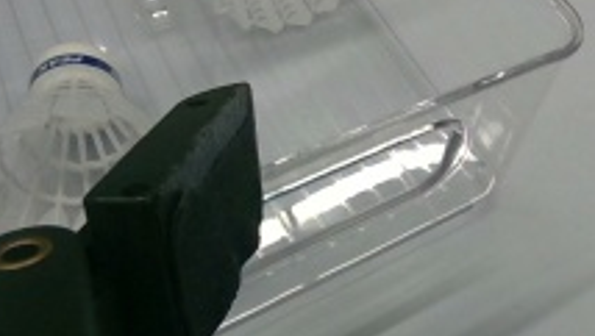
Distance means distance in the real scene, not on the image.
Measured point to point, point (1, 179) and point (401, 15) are 15 centimetres apart.
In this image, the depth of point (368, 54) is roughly 23 centimetres.
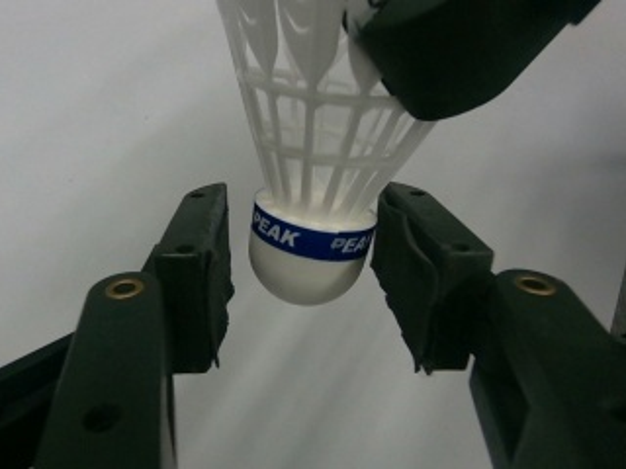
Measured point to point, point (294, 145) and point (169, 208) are 12 centimetres apart.
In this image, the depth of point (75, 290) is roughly 15 centimetres.
